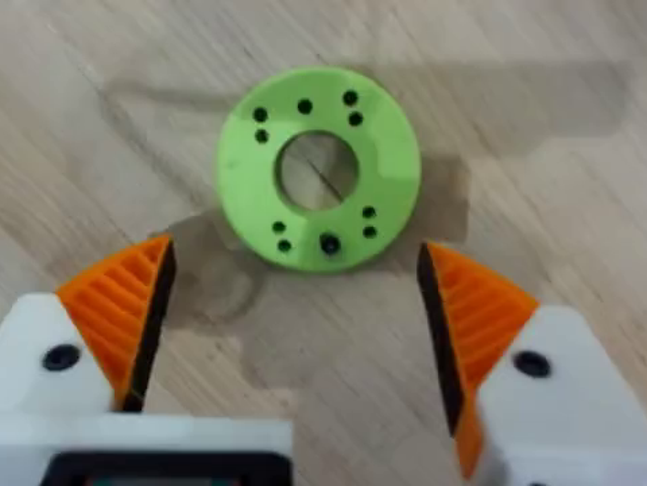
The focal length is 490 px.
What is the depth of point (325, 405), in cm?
25.8
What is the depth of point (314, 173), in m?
0.233
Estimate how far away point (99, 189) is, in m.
0.241
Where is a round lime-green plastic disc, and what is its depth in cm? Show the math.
Position in the image: (328, 100)
Endpoints: (318, 68), (318, 272)
Apparent span = 272 − 68 = 204 px
Physical span ≈ 8.8 cm
Depth = focal length × physical span ÷ apparent span = 490 × 8.8 ÷ 204 = 21.1 cm
